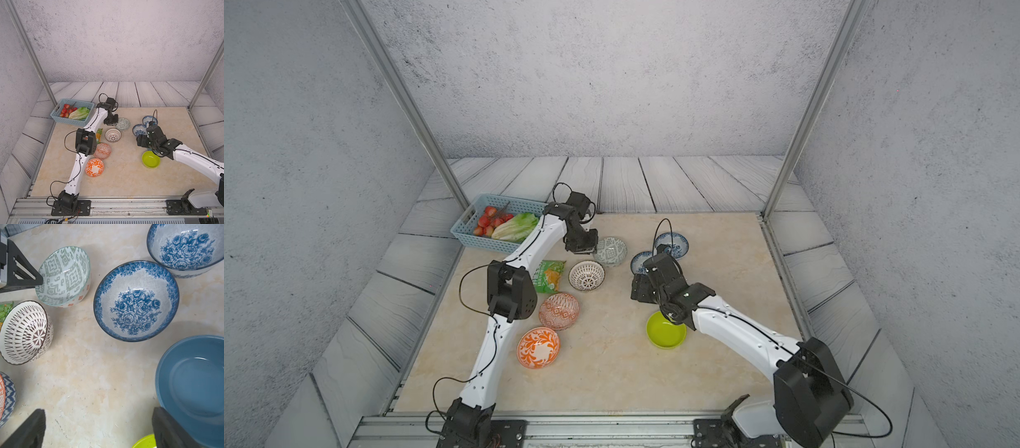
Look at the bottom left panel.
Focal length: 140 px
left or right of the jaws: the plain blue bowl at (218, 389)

Right, no doubt.

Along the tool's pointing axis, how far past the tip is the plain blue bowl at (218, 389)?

6.8 centimetres forward.

